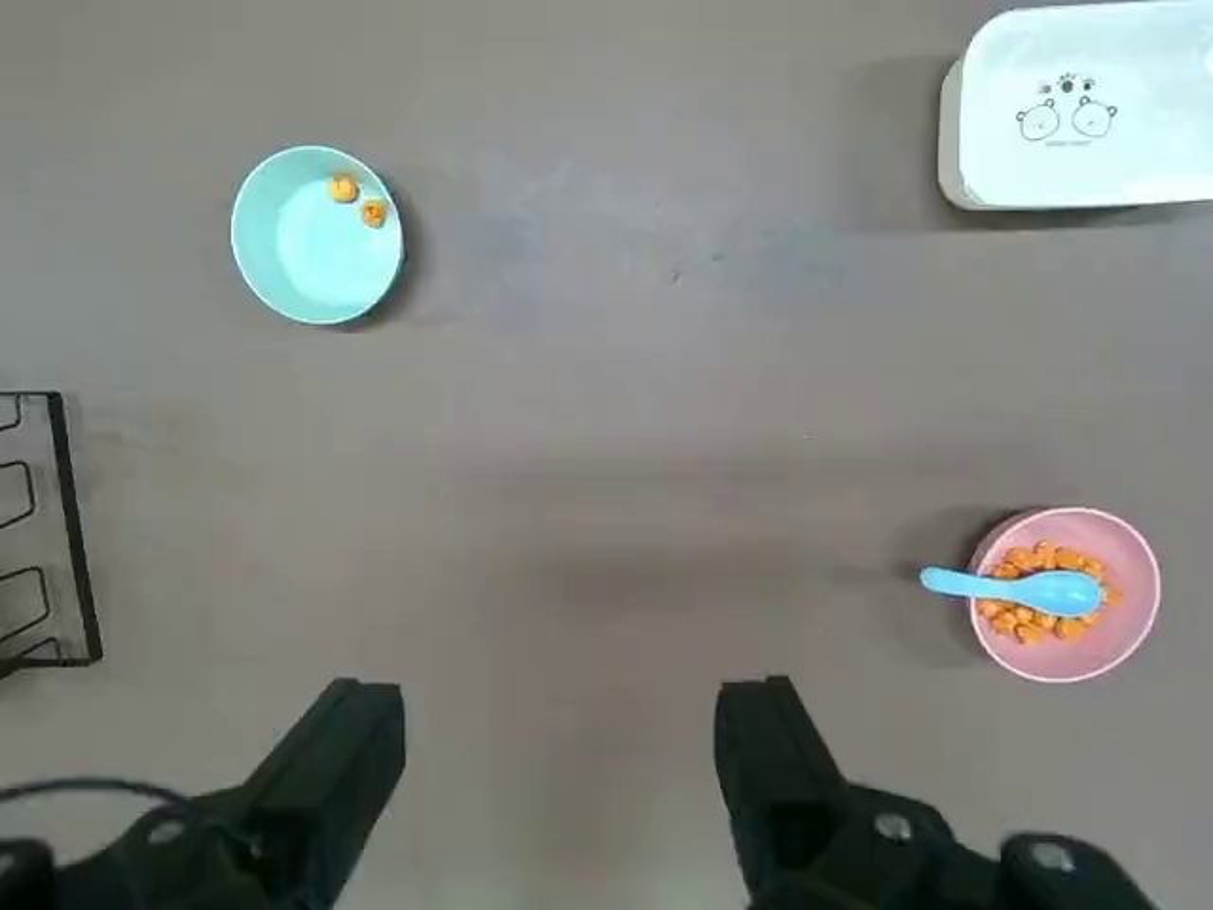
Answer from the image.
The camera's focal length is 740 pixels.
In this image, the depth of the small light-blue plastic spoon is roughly 0.530 m.
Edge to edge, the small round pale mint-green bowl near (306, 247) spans 0.118 m.
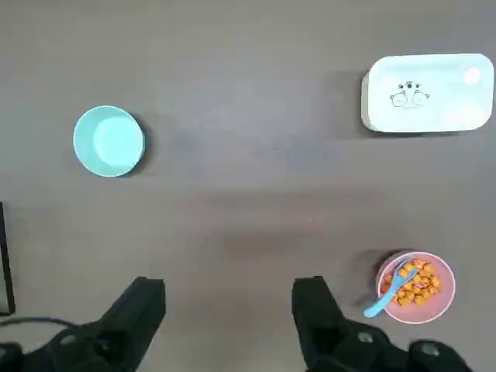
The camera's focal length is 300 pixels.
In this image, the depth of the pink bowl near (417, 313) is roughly 0.548 m.
